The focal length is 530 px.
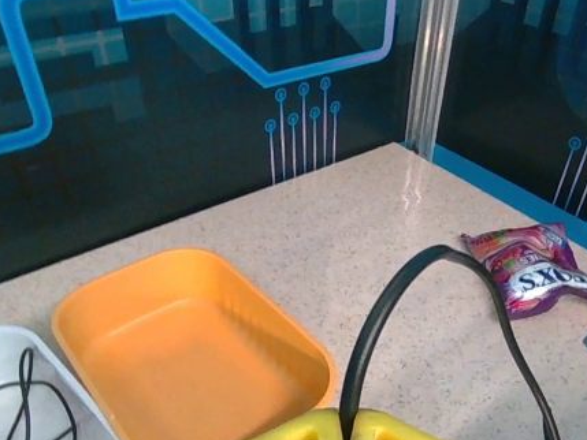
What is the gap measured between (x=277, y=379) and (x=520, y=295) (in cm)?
25.9

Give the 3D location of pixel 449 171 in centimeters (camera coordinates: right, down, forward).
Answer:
(25.5, -7.9, 85.8)

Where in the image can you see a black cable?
(374, 317)

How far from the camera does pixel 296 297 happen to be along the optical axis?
576 millimetres

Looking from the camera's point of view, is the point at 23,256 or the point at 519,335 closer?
the point at 519,335

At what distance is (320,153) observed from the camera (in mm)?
803

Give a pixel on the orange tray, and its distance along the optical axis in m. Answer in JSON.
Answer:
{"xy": [189, 358], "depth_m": 0.505}

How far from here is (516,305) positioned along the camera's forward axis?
0.52 metres

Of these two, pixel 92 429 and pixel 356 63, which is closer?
pixel 92 429

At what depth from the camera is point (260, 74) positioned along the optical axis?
0.68 m

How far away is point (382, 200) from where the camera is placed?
73.2 cm

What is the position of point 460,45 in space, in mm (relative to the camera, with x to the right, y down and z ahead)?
(248, -258, 783)

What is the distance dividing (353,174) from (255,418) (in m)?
0.43

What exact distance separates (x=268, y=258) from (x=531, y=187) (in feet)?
1.34

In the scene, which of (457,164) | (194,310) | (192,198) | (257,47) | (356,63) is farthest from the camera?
(457,164)

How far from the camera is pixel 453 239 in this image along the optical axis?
0.66 m

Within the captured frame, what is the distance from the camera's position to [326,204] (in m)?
0.72

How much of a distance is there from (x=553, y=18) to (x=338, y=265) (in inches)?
16.19

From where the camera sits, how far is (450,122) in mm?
849
